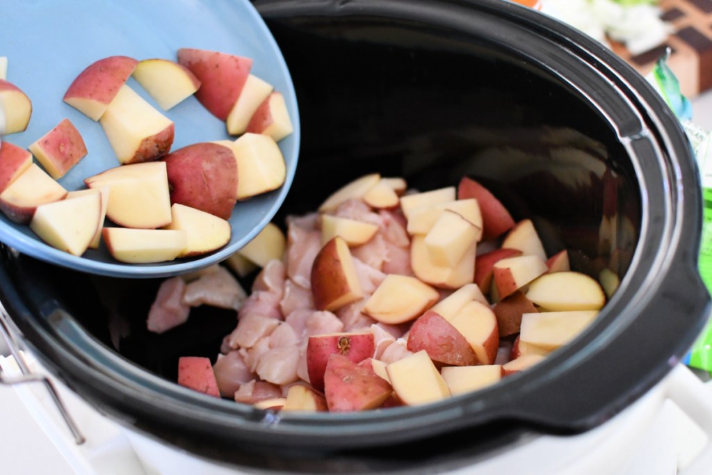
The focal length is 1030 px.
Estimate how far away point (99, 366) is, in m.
0.378
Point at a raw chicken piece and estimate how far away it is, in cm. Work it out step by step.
Location: (215, 291)
Edge pixels: (183, 293), (244, 291)
Size in the image = sqrt((244 - 183)**2 + (293 - 291)**2) = 61 px
True size ~ 3.2 cm
Distance from the camera = focal length * true size / size in the image = 1030 * 3.2 / 61 = 54.0 cm
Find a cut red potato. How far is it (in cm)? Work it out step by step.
Location: (136, 195)
Edge pixels: (89, 176), (170, 211)
Size in the image = sqrt((170 - 89)**2 + (211 - 176)**2) = 88 px
True size ~ 3.9 cm
Distance from the camera = focal length * true size / size in the image = 1030 * 3.9 / 88 = 45.6 cm
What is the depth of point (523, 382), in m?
0.355
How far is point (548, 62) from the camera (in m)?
0.464
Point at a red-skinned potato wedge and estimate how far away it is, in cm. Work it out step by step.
Location: (136, 128)
Edge pixels: (112, 100), (161, 156)
Size in the image = sqrt((161 - 112)**2 + (156 - 100)**2) = 74 px
True size ~ 3.4 cm
Distance from the camera = focal length * true size / size in the image = 1030 * 3.4 / 74 = 47.3 cm
